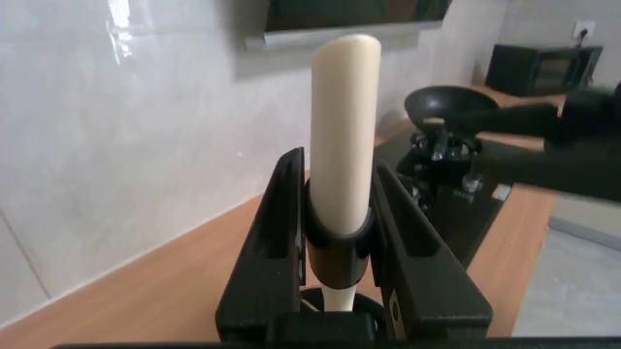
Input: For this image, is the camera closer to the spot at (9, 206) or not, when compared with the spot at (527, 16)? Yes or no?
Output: Yes
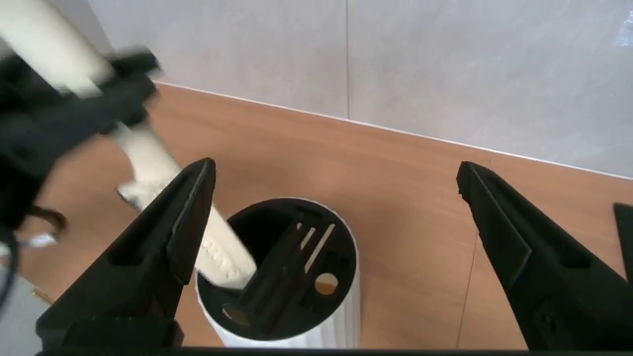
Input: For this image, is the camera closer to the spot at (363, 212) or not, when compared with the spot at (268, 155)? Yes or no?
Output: Yes
